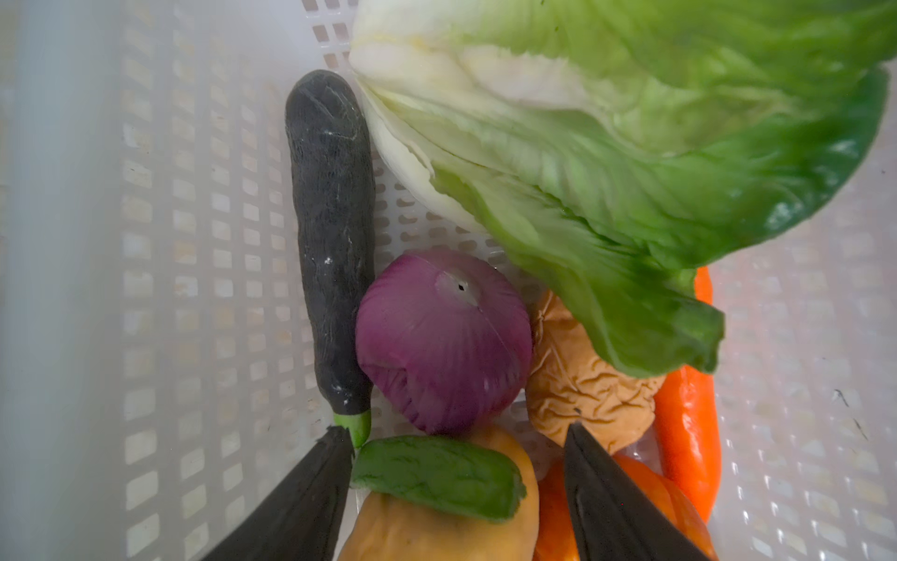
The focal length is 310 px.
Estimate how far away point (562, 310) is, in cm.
13.1
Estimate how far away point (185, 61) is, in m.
0.112
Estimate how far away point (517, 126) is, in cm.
9.5
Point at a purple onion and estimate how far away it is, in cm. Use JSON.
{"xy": [444, 337], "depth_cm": 11.4}
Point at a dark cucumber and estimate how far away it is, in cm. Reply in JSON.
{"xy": [328, 139], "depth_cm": 14.1}
